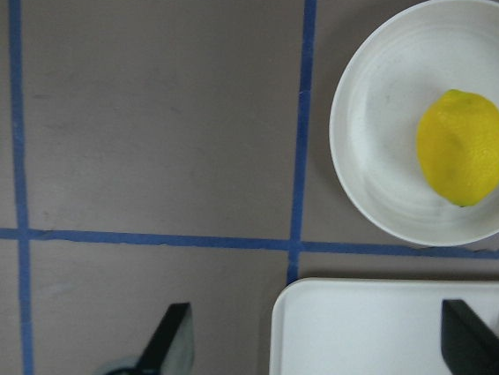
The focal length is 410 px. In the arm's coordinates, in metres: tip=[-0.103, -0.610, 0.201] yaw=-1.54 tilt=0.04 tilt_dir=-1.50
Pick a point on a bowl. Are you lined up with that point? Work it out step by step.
Bowl: pixel (472, 44)
Going straight down, the gripper lands at: (289, 207)
Gap right in the picture ≈ 0.153 m
Gap up in the picture ≈ 0.135 m
Picture right, in the arm's axes = (cos(yaw), sin(yaw)) = (cos(-1.54), sin(-1.54)) = (0.031, -1.000)
Picture up, in the arm's axes = (-sin(yaw), cos(yaw)) = (1.000, 0.031)
Move = gap right × picture right + gap up × picture up = 0.153 × (0.031, -1.000) + 0.135 × (1.000, 0.031) = (0.140, -0.149) m
Goal = tip + move = (-0.103, -0.610) + (0.140, -0.149) = (0.037, -0.759) m
Length of the move = √(0.140² + (-0.149)²) = 0.204 m
Lined up (within 0.02 m)? 0.204 ≥ 0.02, so no
